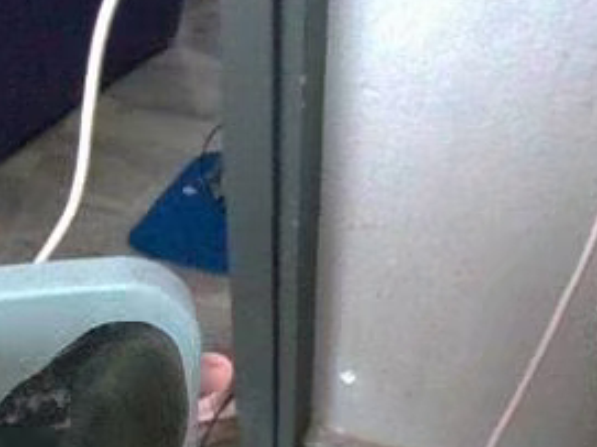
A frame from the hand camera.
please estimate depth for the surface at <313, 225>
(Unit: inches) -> About 34.4 inches.
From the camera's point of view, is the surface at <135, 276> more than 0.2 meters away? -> Yes.
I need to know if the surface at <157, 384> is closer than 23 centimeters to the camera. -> Yes.
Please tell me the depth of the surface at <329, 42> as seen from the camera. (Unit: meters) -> About 0.787 meters.
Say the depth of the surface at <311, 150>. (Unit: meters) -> About 0.823 meters.
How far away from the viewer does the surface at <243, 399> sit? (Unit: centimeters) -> About 96.7 centimeters.
